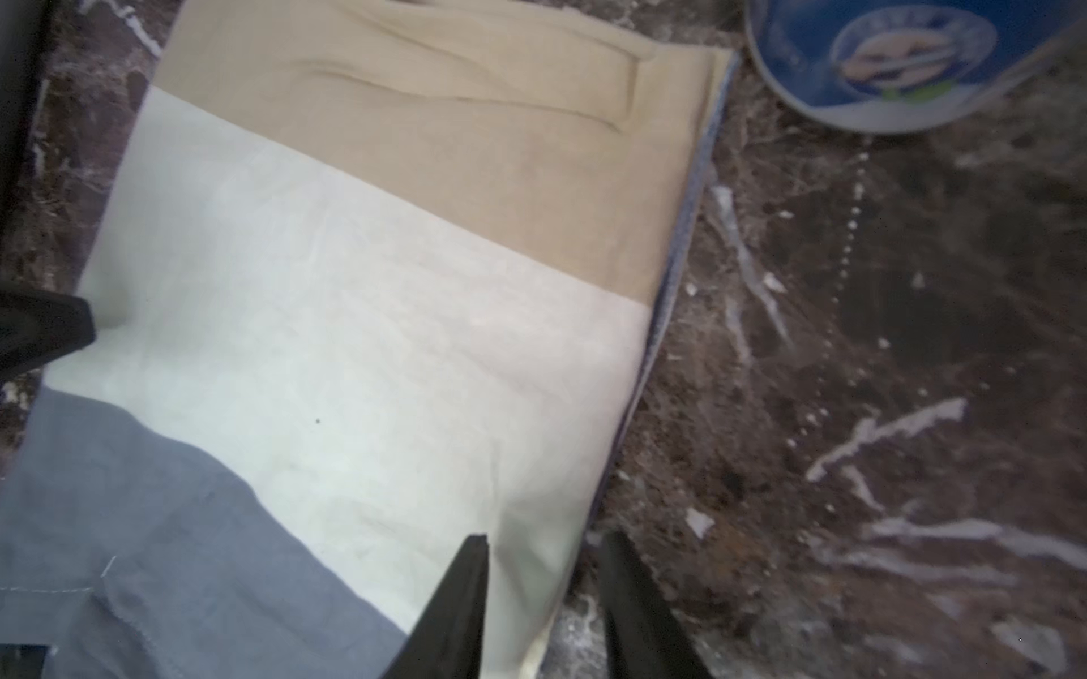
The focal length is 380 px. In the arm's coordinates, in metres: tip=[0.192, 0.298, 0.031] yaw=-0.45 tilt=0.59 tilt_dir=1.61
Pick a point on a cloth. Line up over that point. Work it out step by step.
Cloth: at (382, 272)
Spot straight below the gripper: (557, 531)
Error right in the image: about -0.052 m
Error up in the image: about 0.071 m
Image right, in the arm's axes = (cos(yaw), sin(yaw)) = (cos(-0.45), sin(-0.45)) = (0.900, -0.435)
Image up, in the arm's axes = (-sin(yaw), cos(yaw)) = (0.435, 0.900)
Move = error right * image right + error up * image up = -0.052 * (0.900, -0.435) + 0.071 * (0.435, 0.900) = (-0.016, 0.087) m
New position = tip + move = (0.192, 0.298) + (-0.016, 0.087) = (0.176, 0.385) m
Length of the move = sqrt((-0.016)^2 + 0.087^2) = 0.088 m
Lined up before moving (within 0.02 m)? 0.088 >= 0.02, so no
